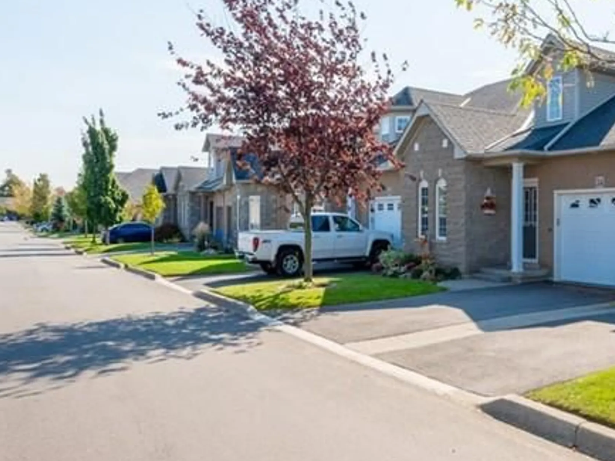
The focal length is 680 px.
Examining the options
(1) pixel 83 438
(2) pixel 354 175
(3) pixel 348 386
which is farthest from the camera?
(2) pixel 354 175

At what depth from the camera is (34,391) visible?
8389 millimetres

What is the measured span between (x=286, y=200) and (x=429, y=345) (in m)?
19.5

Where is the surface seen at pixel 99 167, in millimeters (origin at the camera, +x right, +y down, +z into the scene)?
(-12601, -4089, 47129)

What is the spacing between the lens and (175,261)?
27.5 metres

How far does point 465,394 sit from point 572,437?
1793 millimetres

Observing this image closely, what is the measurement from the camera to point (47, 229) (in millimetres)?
76998

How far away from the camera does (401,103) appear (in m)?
31.0

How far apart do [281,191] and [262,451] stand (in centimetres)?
1169

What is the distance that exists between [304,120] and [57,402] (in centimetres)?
960

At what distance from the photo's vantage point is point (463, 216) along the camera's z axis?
1823 cm

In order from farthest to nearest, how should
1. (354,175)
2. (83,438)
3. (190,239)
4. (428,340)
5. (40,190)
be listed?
(40,190) > (190,239) > (354,175) > (428,340) > (83,438)

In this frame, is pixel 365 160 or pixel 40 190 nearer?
pixel 365 160

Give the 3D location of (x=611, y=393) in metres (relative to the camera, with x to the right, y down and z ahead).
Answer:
(3.00, 1.62, 6.32)

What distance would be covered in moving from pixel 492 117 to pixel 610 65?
14.4 m

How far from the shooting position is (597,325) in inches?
414

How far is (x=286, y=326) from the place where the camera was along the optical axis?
12191 mm

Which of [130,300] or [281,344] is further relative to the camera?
[130,300]

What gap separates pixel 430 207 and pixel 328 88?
5505 mm

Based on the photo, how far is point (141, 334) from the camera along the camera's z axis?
12045 mm

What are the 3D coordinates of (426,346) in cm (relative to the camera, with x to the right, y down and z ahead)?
(177, 169, 983)

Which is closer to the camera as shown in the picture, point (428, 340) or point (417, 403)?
point (417, 403)

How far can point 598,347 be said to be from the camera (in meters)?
8.88
